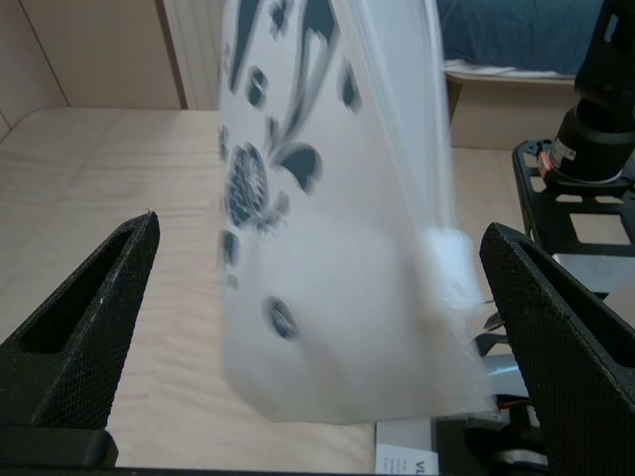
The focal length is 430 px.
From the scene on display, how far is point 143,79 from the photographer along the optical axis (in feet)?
1.359

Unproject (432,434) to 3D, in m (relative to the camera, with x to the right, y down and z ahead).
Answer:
(0.186, 0.320, 0.704)

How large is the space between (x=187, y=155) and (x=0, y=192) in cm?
16.5

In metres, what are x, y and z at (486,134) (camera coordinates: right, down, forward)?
(0.577, -0.355, 1.510)

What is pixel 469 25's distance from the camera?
47.39 inches

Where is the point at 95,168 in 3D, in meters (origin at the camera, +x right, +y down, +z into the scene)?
(-0.202, -0.064, 0.375)

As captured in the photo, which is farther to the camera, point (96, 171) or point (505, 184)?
point (505, 184)

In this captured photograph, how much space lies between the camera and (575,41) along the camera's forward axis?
120.3 cm

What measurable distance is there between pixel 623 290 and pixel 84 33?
51.9 cm

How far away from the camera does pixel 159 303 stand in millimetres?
281

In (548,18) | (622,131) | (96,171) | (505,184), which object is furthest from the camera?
(505,184)

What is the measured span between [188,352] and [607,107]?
0.508 metres

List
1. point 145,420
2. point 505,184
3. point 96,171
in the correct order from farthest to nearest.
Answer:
point 505,184, point 96,171, point 145,420

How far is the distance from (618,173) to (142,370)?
597 mm

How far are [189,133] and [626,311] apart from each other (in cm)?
40.8

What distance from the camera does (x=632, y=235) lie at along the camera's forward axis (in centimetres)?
52.3

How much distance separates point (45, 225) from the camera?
1.075 feet

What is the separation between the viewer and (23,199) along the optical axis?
0.347 metres

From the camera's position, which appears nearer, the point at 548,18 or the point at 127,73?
the point at 127,73

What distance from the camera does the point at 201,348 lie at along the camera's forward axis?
0.853 feet

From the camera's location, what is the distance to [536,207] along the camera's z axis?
56.2cm

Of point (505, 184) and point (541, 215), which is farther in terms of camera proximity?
point (505, 184)

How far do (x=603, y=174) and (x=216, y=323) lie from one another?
52.0 centimetres
